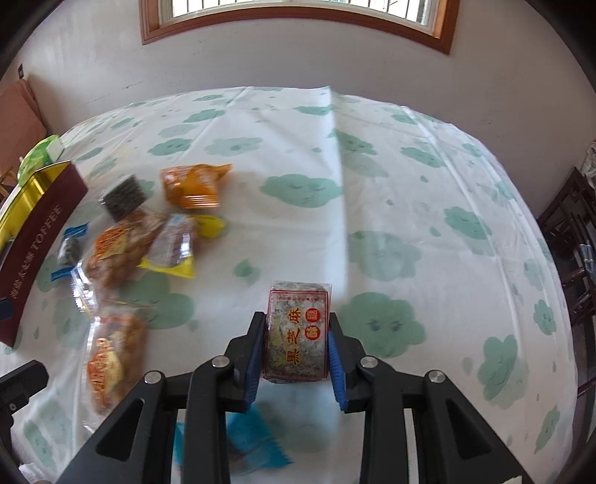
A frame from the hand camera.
Q1. Range to the black sesame cake packet at (298, 331)? Tell me briefly.
A1. Estimated at 104 millimetres.

Q2. distance from camera to the spot at pixel (113, 269)? Tell me briefly.
A2. The spot at pixel (113, 269) sits about 124 millimetres away.

Q3. What is the depth value of the spot at pixel (262, 354)? Tell me briefly.
A3. Roughly 100 millimetres.

Q4. does the spot at pixel (364, 384) sit closer to the lens than the spot at pixel (120, 161) does
Write 1 for yes and 0 for no.
A4. 1

